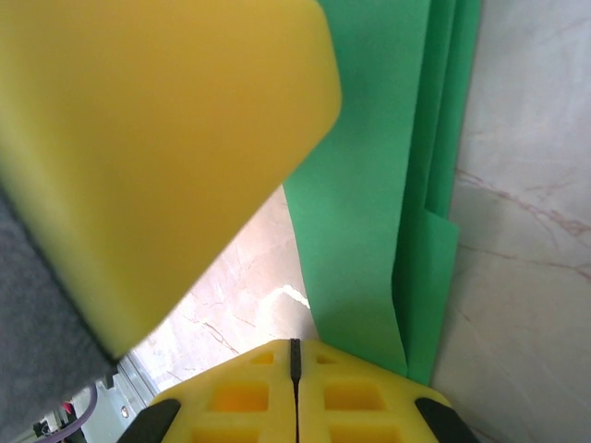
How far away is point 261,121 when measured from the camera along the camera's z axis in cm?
3.8

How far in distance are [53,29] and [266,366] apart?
0.220ft

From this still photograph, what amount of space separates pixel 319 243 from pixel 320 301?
0.047 feet

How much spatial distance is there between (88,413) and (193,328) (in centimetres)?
27.4

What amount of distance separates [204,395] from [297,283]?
0.035m

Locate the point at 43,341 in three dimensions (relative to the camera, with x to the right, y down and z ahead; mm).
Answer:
(-20, 10, 30)

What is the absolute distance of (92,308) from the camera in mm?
30

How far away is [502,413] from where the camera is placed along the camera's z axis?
0.192ft

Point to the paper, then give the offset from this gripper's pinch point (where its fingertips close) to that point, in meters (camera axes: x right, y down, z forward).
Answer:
[369,185], offset (0.012, -0.042, -0.030)

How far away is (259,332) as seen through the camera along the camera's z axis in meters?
0.110

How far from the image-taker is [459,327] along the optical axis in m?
0.061

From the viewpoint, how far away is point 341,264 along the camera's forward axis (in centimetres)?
7.3

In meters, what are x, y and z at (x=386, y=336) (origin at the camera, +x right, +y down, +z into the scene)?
(0.018, 0.022, 0.070)

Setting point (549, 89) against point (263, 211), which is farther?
point (263, 211)

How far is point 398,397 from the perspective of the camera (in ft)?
0.204

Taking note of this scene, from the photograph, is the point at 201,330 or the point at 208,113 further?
the point at 201,330

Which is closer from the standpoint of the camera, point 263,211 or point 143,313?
point 143,313

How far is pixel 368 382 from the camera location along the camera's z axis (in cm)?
6.8
